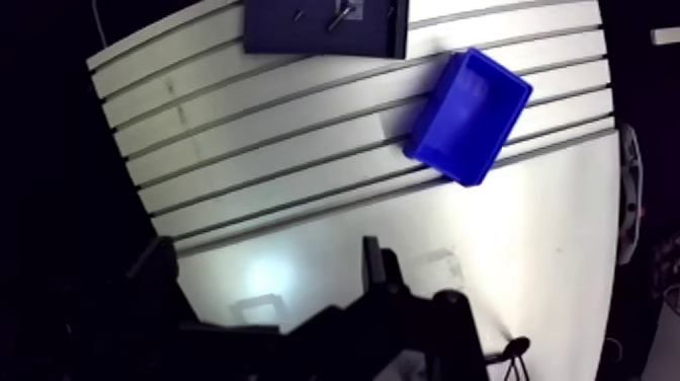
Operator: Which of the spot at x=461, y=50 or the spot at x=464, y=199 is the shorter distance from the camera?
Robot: the spot at x=461, y=50
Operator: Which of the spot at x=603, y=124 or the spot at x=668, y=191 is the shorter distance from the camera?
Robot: the spot at x=603, y=124
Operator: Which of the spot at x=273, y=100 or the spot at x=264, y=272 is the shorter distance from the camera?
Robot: the spot at x=273, y=100
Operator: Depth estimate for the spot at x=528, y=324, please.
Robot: 26.2 in
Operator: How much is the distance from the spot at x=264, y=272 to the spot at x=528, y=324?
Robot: 20.2 in
